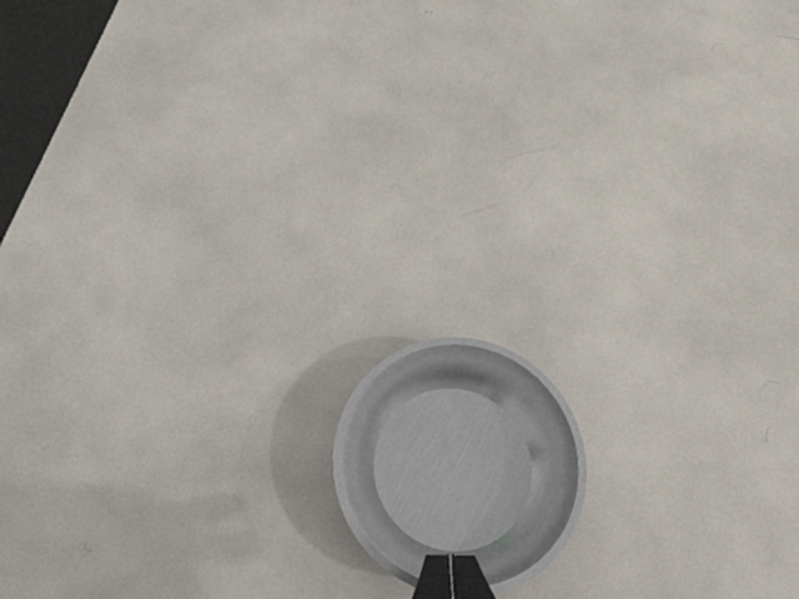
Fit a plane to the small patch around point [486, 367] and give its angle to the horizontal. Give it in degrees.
60°

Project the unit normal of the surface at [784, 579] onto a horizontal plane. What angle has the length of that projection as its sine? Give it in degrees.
0°

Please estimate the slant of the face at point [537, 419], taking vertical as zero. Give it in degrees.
39°

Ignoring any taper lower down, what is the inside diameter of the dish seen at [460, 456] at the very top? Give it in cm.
8.8cm

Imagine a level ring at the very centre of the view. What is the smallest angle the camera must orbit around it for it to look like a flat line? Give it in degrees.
66°

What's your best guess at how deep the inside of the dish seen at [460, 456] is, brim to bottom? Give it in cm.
2.2cm

